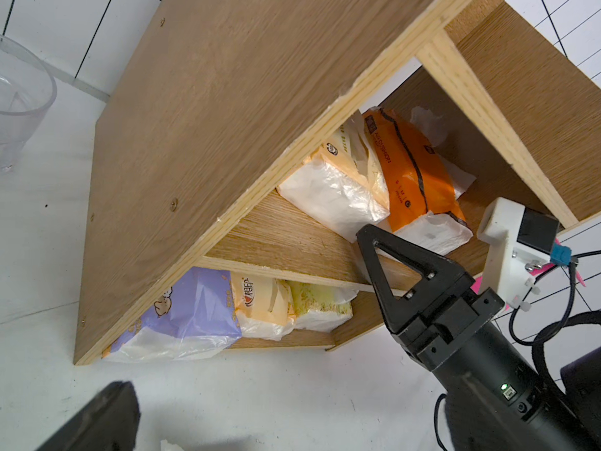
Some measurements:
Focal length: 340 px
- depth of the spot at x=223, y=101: 188 mm
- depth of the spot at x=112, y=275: 246 mm
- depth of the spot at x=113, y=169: 304 mm
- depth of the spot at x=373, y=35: 120 mm
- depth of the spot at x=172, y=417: 305 mm
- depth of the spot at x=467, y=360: 225 mm
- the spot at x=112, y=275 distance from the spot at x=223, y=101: 149 mm
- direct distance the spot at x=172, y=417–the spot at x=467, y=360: 242 mm
